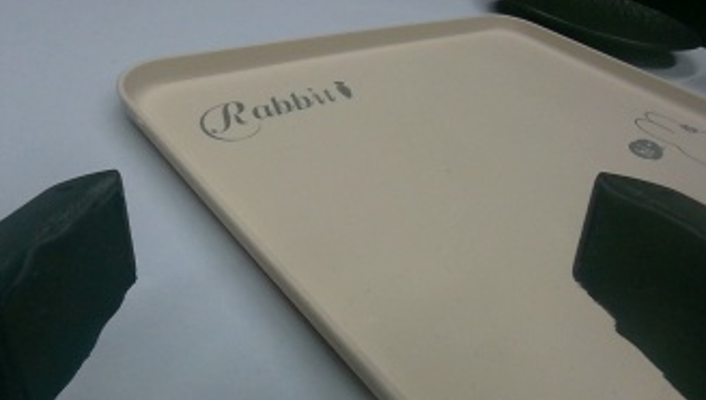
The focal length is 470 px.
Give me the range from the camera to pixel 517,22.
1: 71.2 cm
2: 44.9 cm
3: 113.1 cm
2

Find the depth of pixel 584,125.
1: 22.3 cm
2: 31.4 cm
2

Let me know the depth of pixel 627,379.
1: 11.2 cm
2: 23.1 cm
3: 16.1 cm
3

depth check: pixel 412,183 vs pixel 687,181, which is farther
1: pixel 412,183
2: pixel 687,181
2

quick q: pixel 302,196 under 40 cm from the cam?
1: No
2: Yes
2

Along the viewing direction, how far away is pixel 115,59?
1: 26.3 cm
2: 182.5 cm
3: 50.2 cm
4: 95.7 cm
1

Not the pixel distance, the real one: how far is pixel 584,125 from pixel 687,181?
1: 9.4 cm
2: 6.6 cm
2

